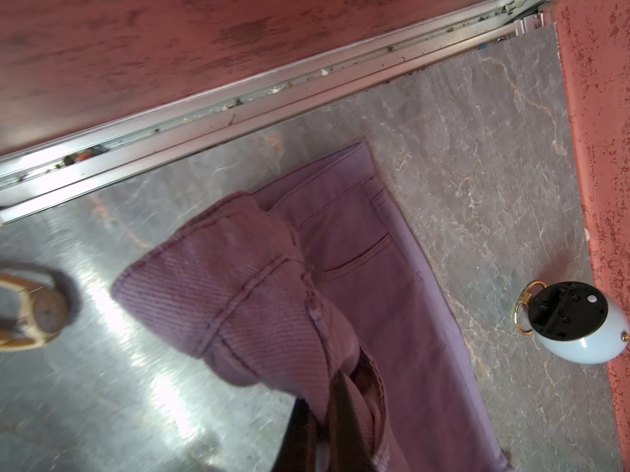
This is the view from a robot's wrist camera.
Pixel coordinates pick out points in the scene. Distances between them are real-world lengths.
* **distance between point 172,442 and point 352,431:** 25.9 centimetres.
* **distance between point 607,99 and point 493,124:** 17.4 centimetres.
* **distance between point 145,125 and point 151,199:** 8.5 centimetres.
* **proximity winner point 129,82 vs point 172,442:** Point 129,82.
